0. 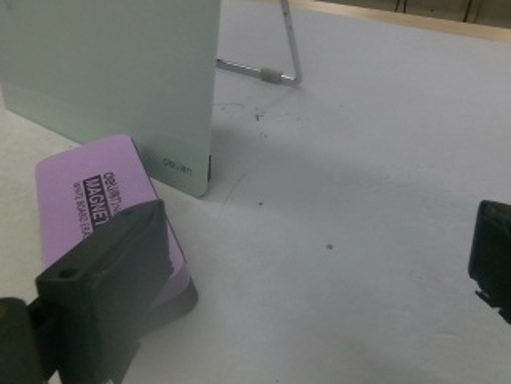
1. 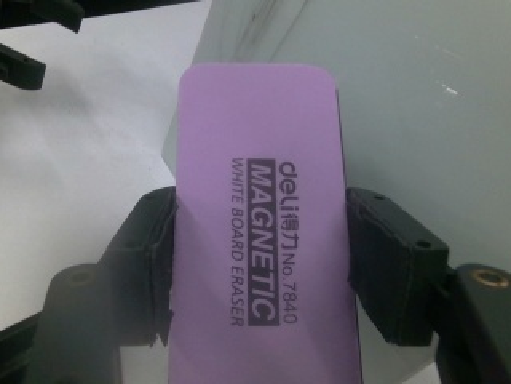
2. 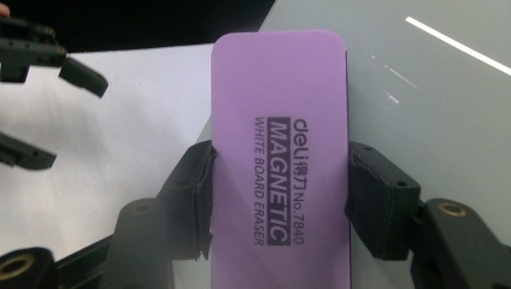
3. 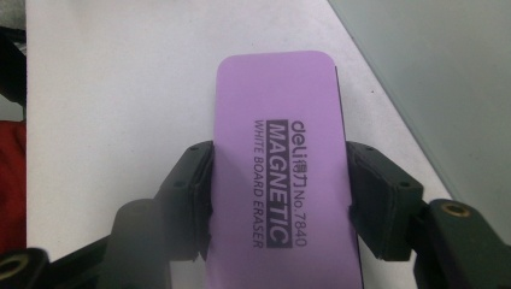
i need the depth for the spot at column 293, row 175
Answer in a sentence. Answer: The spot at column 293, row 175 appears at a camera distance of 8.3 cm.
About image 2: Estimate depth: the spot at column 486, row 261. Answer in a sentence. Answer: The range from the camera to the spot at column 486, row 261 is 4.8 cm.
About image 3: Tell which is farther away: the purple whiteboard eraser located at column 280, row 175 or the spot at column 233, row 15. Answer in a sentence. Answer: Comparing the purple whiteboard eraser located at column 280, row 175 with the spot at column 233, row 15, the object at greater depth is the spot at column 233, row 15.
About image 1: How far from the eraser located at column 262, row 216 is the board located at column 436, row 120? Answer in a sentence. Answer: The real-world distance between the board located at column 436, row 120 and the eraser located at column 262, row 216 is approximately 7.9 cm.
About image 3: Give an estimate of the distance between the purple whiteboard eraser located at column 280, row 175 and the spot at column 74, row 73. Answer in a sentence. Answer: Between the purple whiteboard eraser located at column 280, row 175 and the spot at column 74, row 73, the distance is 15.1 cm.
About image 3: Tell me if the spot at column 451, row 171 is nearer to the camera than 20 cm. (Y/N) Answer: Y
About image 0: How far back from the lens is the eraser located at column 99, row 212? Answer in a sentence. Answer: The z-distance from the camera to the eraser located at column 99, row 212 is 16.2 cm.
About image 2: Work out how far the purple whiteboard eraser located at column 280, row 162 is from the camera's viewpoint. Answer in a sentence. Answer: Relative to the camera, the purple whiteboard eraser located at column 280, row 162 sits at a depth of 8.5 cm.
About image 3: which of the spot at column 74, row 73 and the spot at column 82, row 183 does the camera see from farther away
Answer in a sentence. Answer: Comparing the spot at column 82, row 183 and the spot at column 74, row 73, the more distant object is the spot at column 74, row 73.
